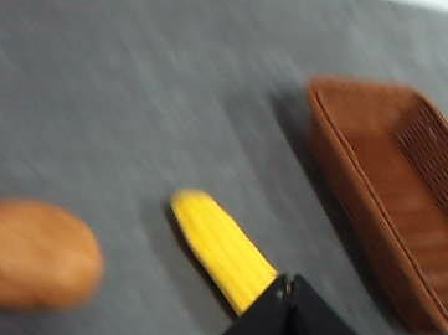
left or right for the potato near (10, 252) left
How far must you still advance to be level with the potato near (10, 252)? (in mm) about 157 millimetres
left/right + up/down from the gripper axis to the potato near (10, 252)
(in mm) 149 millimetres left and 71 millimetres down
